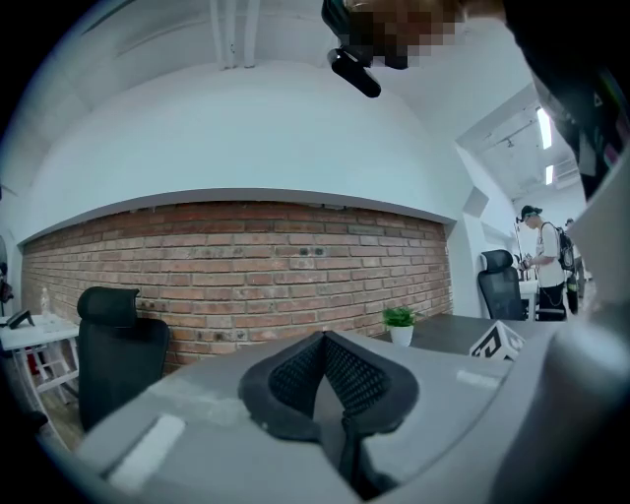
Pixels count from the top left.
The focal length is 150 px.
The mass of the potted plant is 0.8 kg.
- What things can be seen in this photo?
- There are black office chairs, desks, a brick wall, a small potted plant, a black and white cube, a person in a cap and a gripper.
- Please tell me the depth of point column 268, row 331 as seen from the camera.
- 22.0in
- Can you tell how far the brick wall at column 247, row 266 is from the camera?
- 22.9in
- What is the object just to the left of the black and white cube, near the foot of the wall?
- It is a small green plant in a white pot.
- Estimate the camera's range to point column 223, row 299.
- 21.0in
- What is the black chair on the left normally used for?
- Sitting on
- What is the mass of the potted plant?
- 0.8 kg
